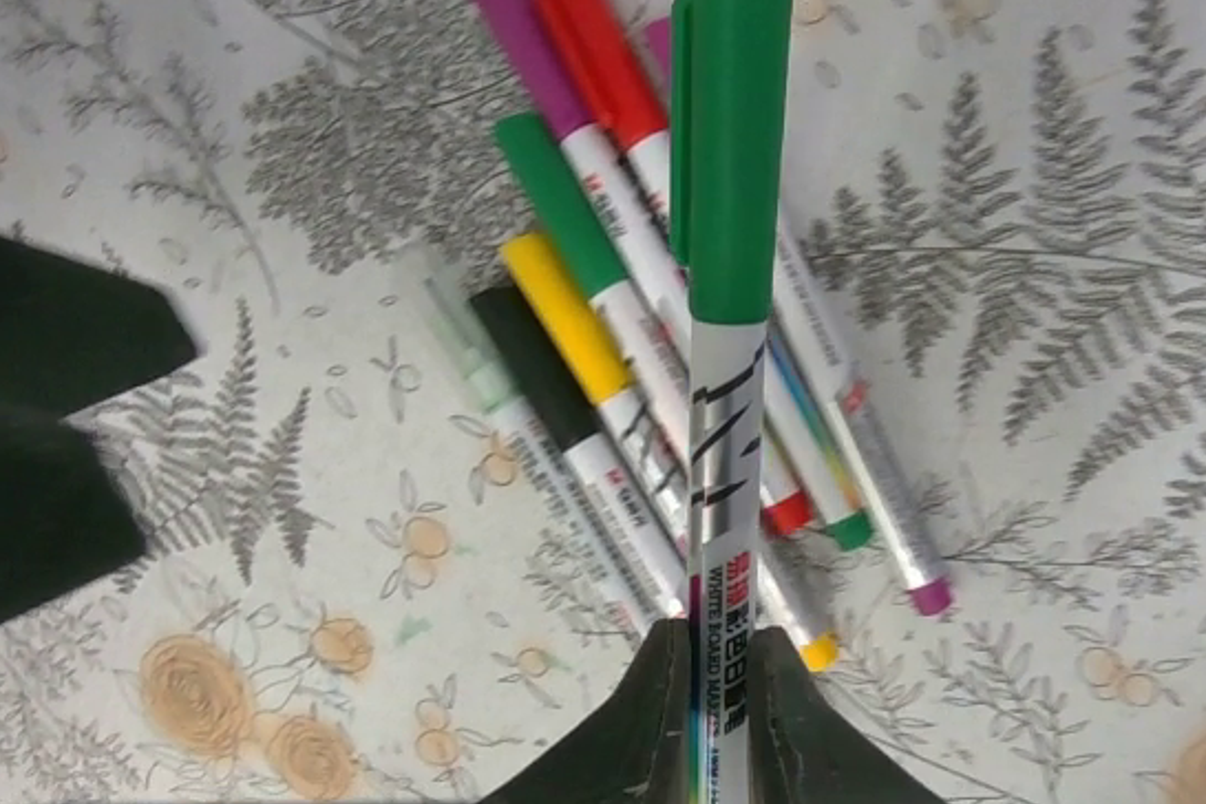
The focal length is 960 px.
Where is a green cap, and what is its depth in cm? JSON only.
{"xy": [566, 217], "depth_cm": 20.9}
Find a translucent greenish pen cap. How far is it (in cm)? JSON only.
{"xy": [425, 272], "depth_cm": 23.3}
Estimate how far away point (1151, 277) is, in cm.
19.6
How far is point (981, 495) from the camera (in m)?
0.21
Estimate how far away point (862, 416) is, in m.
0.21
